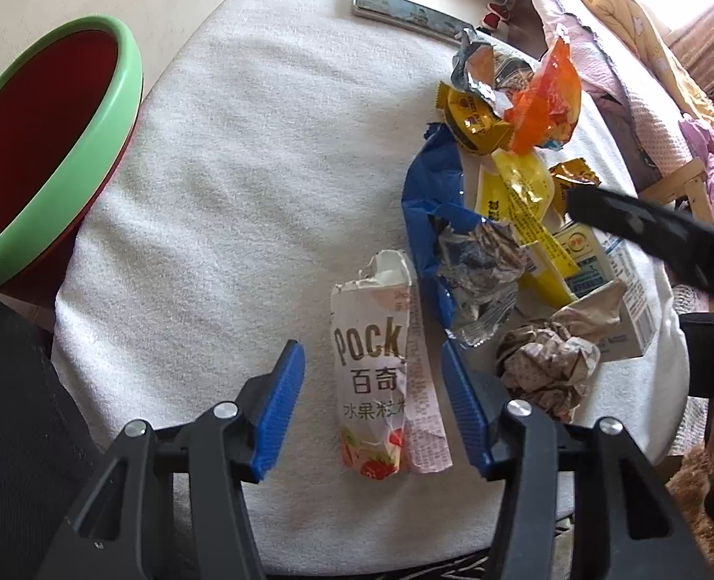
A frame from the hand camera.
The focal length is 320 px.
The spot at pixel 176,468 has a depth from the camera of 6.7 centimeters.
Checking the spot at pixel 368,338 against the spot at pixel 183,455, the one with less depth is the spot at pixel 183,455.
The spot at pixel 231,84 is more remote from the camera than the spot at pixel 252,389 by 9.1 centimeters.
